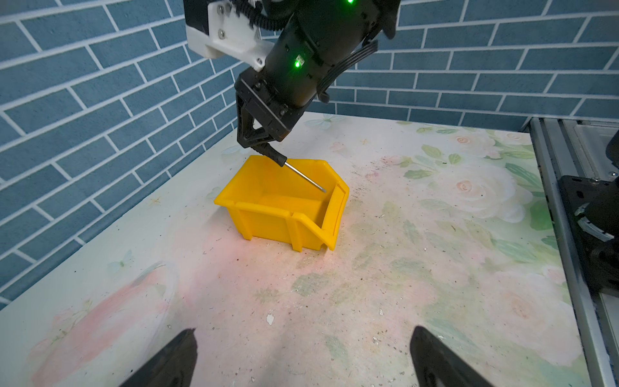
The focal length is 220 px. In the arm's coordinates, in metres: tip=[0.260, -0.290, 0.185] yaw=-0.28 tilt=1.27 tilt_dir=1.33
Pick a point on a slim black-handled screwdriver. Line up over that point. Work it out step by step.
Slim black-handled screwdriver: pixel (303, 175)
Going straight down, the gripper lands: below the image
Offset right in the image: about -0.009 m
Offset up in the image: about 0.243 m
Image right, in the arm's axes = (cos(yaw), sin(yaw)) = (cos(-0.28), sin(-0.28)) = (0.961, -0.276)
Image up, in the arm's axes = (-sin(yaw), cos(yaw)) = (0.276, 0.961)
Move = offset right * image right + offset up * image up = -0.009 * (0.961, -0.276) + 0.243 * (0.276, 0.961) = (0.058, 0.236) m
New position = tip + move = (0.260, -0.290) + (0.058, 0.236) = (0.318, -0.054) m
Length of the move = sqrt(0.058^2 + 0.236^2) = 0.243 m
Lined up already (within 0.02 m)? 0.243 >= 0.02, so no
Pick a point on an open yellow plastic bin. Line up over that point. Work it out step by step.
Open yellow plastic bin: pixel (268, 223)
Going straight down, the gripper lands: below the image
Offset right in the image: about -0.063 m
Offset up in the image: about 0.168 m
Image right, in the arm's axes = (cos(yaw), sin(yaw)) = (cos(-0.28), sin(-0.28)) = (0.961, -0.276)
Image up, in the arm's axes = (-sin(yaw), cos(yaw)) = (0.276, 0.961)
Move = offset right * image right + offset up * image up = -0.063 * (0.961, -0.276) + 0.168 * (0.276, 0.961) = (-0.014, 0.179) m
New position = tip + move = (0.260, -0.290) + (-0.014, 0.179) = (0.246, -0.111) m
Length of the move = sqrt((-0.014)^2 + 0.179^2) = 0.180 m
Lined up already (within 0.02 m)? 0.180 >= 0.02, so no
